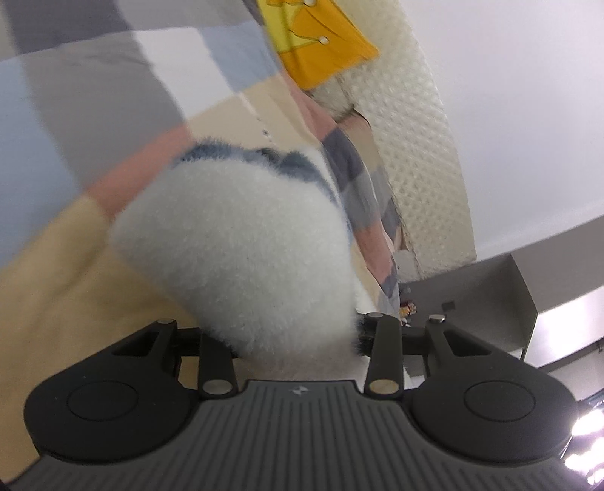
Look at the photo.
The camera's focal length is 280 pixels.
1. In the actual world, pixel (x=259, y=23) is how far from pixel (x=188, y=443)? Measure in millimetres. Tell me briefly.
As the crow flies, pixel (x=259, y=23) to pixel (x=188, y=443) is 864 mm.
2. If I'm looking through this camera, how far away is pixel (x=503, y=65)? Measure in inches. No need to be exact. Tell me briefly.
The distance from the camera to pixel (x=503, y=65) is 34 in.
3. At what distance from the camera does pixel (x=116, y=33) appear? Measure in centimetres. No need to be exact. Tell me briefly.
Pixel (x=116, y=33) sits 23 cm from the camera.
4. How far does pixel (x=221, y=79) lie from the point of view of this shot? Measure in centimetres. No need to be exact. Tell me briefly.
Pixel (x=221, y=79) is at a depth of 45 cm.
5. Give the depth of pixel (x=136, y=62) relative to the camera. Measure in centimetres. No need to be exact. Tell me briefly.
Pixel (x=136, y=62) appears at a camera distance of 26 cm.
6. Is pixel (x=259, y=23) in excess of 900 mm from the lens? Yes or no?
No
